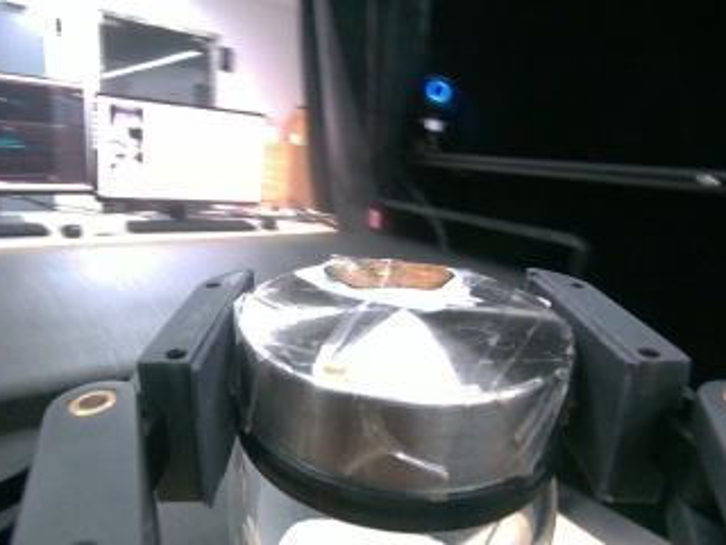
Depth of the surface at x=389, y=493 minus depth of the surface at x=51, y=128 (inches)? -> -56 in
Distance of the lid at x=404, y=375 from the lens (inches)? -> 3 in
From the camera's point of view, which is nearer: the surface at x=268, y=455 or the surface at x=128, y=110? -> The surface at x=268, y=455
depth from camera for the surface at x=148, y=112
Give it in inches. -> 65 in
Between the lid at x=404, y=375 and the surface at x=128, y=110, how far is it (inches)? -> 72 in
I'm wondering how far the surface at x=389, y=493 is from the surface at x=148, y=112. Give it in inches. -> 73 in
